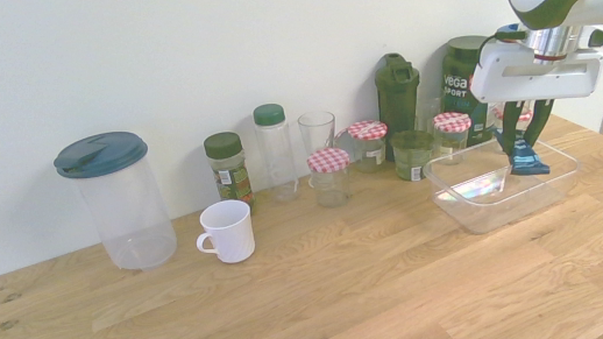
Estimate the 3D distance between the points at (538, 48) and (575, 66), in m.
0.09
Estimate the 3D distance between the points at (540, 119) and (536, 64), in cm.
9.6
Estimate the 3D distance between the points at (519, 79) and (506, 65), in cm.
3.2
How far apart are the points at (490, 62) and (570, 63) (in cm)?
13.2
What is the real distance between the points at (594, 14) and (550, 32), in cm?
10.4
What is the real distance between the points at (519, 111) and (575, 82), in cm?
9.0
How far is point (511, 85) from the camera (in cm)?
66.9
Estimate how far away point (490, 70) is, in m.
0.65
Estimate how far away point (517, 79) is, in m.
0.67
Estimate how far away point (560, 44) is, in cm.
62.0
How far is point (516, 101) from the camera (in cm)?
69.6
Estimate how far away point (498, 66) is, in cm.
64.6
